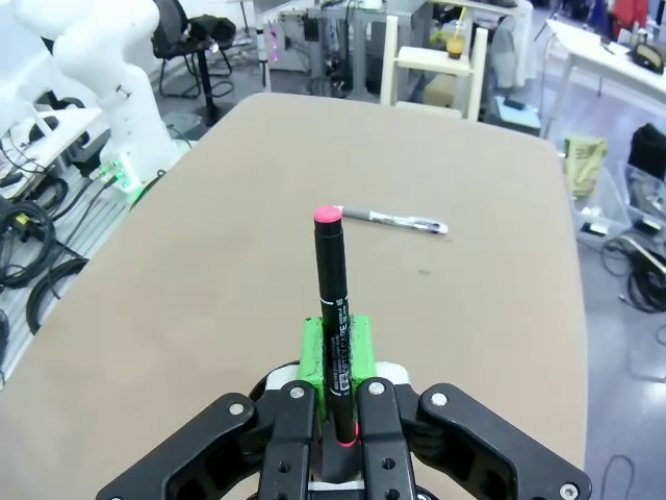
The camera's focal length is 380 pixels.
Prompt: From the camera's point of view, is the silvery-white pen seen at (395,219) or the spot at pixel (263,173) farther away?
Response: The spot at pixel (263,173).

Prompt: How far is the spot at pixel (128,325) from me, looking through this camera? Roughly is fine. Spell it out.
Response: Thirty-six centimetres.

Prompt: whether the spot at pixel (77,479) is farther from the viewer than the spot at pixel (591,459)
Response: No.

Prompt: Let me know the depth of the spot at pixel (568,58). Roughly is fine. Spell it out.
Response: One hundred twenty-three centimetres.

Prompt: Guess how far the spot at pixel (569,40) is from the lens. Roughly is fine. Spell it out.
Response: One hundred eighteen centimetres.

Prompt: How far back from the lens is the spot at pixel (484,42)? Roughly is fine. Spell it out.
Response: One hundred twenty-five centimetres.

Prompt: If you measured straight from the silvery-white pen seen at (395,219) to the spot at pixel (568,58) with a ruler, what would you get? Roughly is fine. Spell it out.
Response: One hundred forty-seven centimetres.

